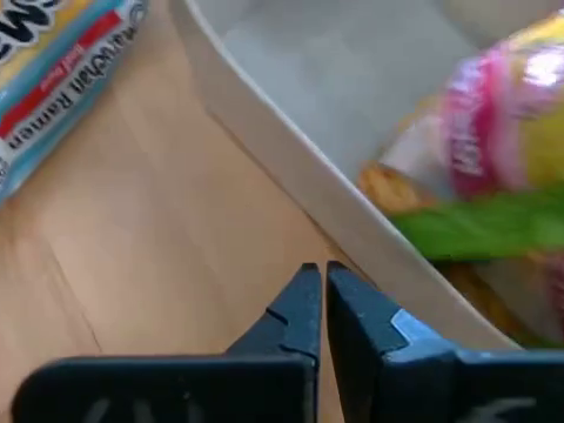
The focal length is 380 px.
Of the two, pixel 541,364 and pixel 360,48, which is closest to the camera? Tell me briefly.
Pixel 541,364, it seems.
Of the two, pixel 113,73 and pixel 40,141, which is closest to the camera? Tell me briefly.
Pixel 40,141, it seems.
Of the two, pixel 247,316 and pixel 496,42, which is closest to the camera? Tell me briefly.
Pixel 247,316, it seems.
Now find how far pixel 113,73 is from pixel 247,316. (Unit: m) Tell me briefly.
~0.115 m
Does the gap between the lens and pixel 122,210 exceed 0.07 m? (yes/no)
yes
